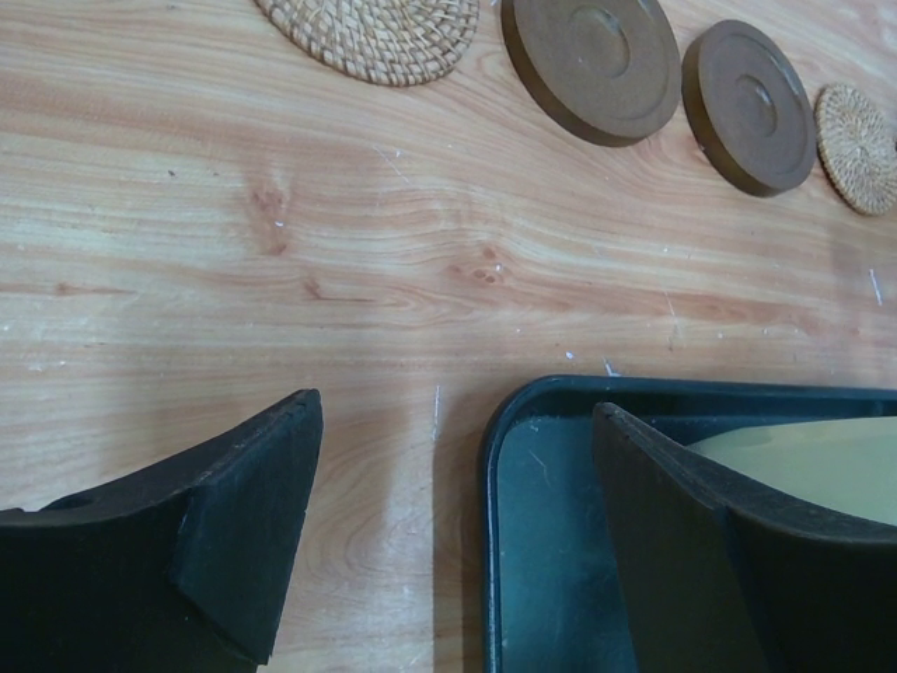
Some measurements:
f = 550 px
- Left or right: which way must the jaws travel to line up with the woven coaster at x=858, y=153? Use a full sentence.
- Relative to my fingers, the woven coaster at x=858, y=153 is on my right.
- What's the along-axis gap between the gripper tips and the woven coaster at x=858, y=153? Report lengths in cm. Use a full sentence.
- The along-axis distance from the fingertips to the woven coaster at x=858, y=153 works out to 27.2 cm.
- Is the black tray at x=552, y=602 less than 8 cm from the gripper's fingertips?
- No
